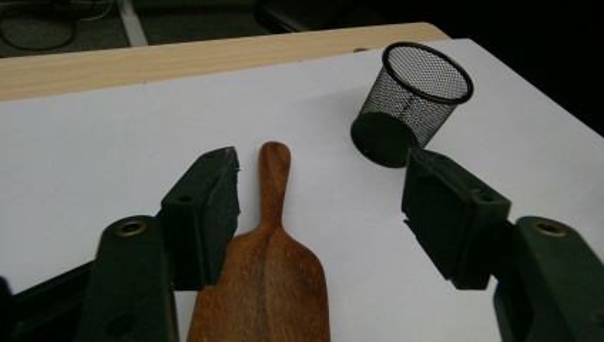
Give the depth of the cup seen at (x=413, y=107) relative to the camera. 27.5 centimeters
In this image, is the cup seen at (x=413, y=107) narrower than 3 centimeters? no
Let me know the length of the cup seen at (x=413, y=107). 12.7 centimeters
